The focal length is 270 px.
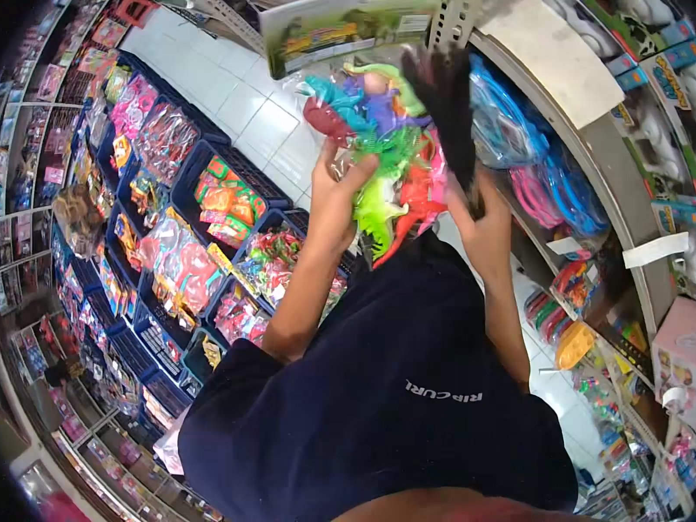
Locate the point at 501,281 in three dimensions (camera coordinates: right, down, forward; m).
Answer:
(0.181, 0.024, 0.278)

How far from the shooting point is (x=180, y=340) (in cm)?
166.4

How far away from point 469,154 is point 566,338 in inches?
37.56

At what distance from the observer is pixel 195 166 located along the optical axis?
49.39 inches

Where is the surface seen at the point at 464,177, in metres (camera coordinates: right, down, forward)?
(0.116, -0.086, 0.244)

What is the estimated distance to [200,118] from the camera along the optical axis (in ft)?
4.139

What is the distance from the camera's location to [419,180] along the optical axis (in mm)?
286

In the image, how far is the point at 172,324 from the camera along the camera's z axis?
1636mm

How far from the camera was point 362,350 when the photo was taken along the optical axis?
29.9 cm

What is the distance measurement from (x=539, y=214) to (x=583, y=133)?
42.7 centimetres

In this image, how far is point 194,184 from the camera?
133.1cm

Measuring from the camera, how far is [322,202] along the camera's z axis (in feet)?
0.874

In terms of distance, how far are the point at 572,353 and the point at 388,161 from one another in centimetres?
102.5

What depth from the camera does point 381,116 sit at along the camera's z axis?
251 millimetres

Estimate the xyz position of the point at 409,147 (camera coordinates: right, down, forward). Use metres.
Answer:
(0.066, -0.125, 0.269)
